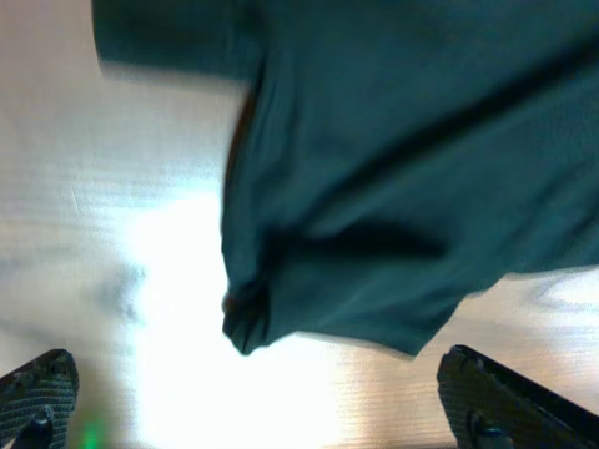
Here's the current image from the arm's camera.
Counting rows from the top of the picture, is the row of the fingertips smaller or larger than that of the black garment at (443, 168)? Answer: larger
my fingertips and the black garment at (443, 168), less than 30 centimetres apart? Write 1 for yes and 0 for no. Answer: 1
